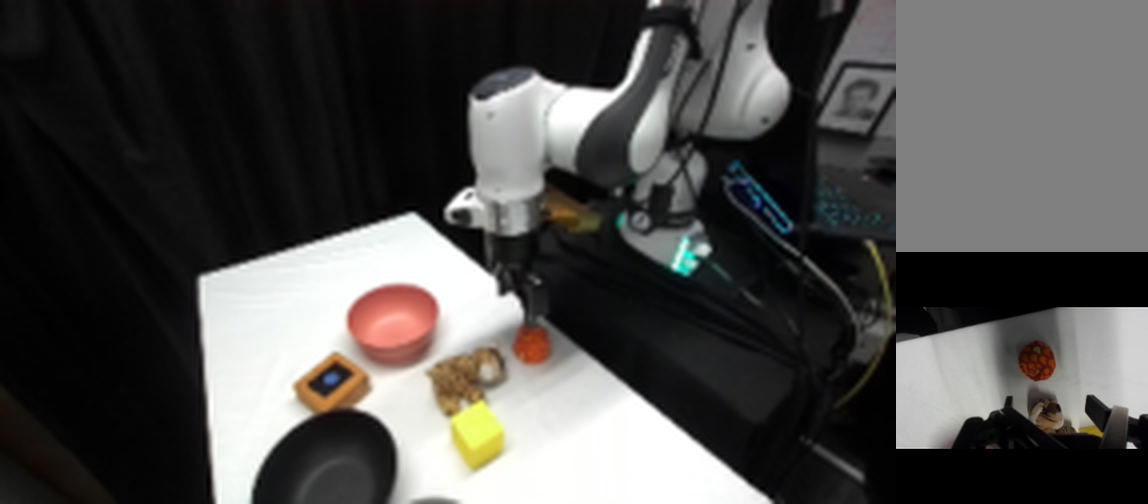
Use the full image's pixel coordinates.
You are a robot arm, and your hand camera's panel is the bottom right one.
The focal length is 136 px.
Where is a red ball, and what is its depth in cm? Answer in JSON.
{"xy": [1037, 360], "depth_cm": 21.8}
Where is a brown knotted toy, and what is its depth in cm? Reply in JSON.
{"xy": [1046, 413], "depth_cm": 23.0}
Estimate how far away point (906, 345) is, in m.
0.25
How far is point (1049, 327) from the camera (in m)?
0.25
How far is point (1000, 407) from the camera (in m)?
0.27
